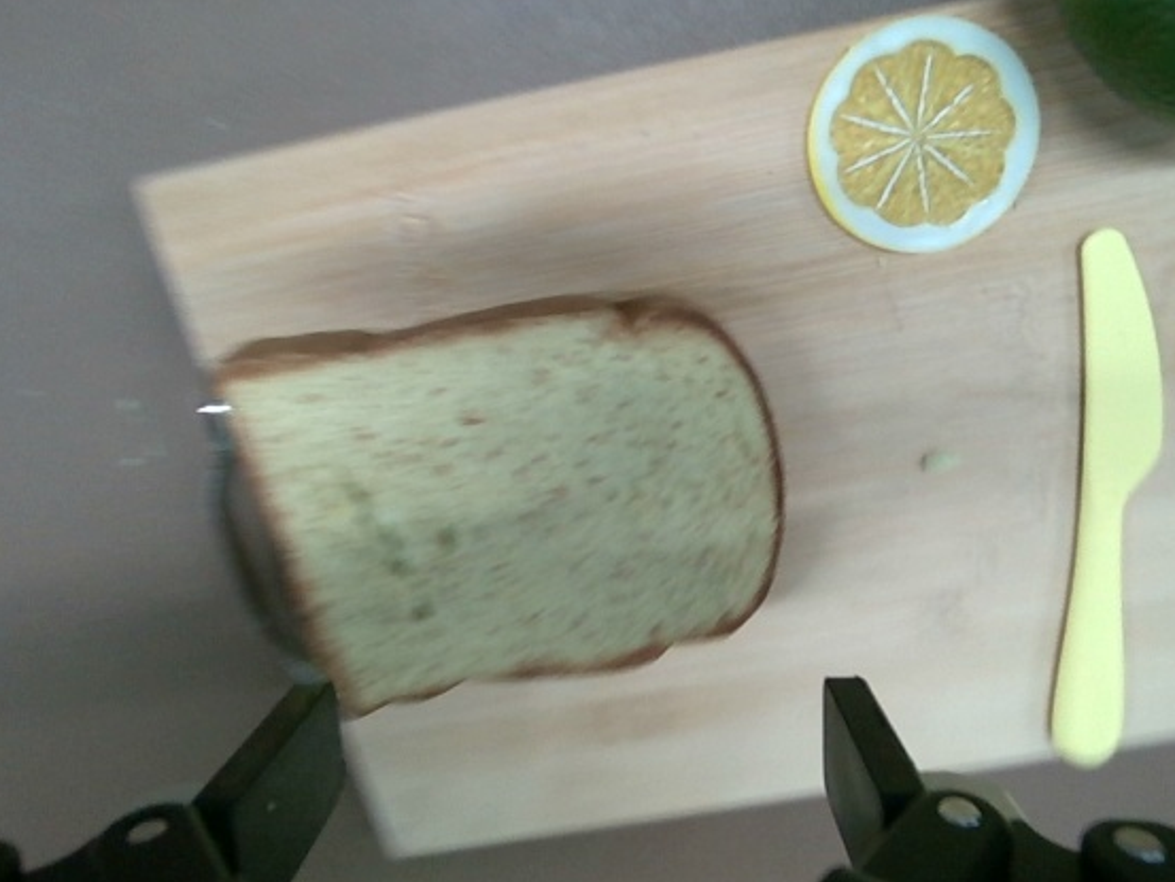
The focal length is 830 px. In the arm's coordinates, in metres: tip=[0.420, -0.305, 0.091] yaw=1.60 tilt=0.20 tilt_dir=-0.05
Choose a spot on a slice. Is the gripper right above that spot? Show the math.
Slice: pixel (532, 489)
Going straight down, the gripper lands at: (600, 522)
Offset right in the image ≈ -0.019 m
Offset up in the image ≈ 0.011 m
Image right, in the arm's axes = (cos(yaw), sin(yaw)) = (cos(1.60), sin(1.60)) = (-0.029, 1.000)
Image up, in the arm's axes = (-sin(yaw), cos(yaw)) = (-1.000, -0.029)
Move = offset right × image right + offset up × image up = -0.019 × (-0.029, 1.000) + 0.011 × (-1.000, -0.029) = (-0.010, -0.019) m
New position = tip + move = (0.420, -0.305) + (-0.010, -0.019) = (0.410, -0.324) m
Length of the move = √((-0.010)² + (-0.019)²) = 0.021 m
Lined up (within 0.02 m)? 0.021 ≥ 0.02, so no
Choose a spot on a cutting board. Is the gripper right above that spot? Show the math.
Cutting board: pixel (918, 377)
Going straight down, the gripper lands at: (600, 522)
Offset right in the image ≈ 0.091 m
Offset up in the image ≈ 0.038 m
Image right, in the arm's axes = (cos(yaw), sin(yaw)) = (cos(1.60), sin(1.60)) = (-0.029, 1.000)
Image up, in the arm's axes = (-sin(yaw), cos(yaw)) = (-1.000, -0.029)
Move = offset right × image right + offset up × image up = 0.091 × (-0.029, 1.000) + 0.038 × (-1.000, -0.029) = (-0.041, 0.090) m
New position = tip + move = (0.420, -0.305) + (-0.041, 0.090) = (0.379, -0.215) m
Length of the move = √((-0.041)² + 0.090²) = 0.099 m
Lined up (within 0.02 m)? 0.099 ≥ 0.02, so no
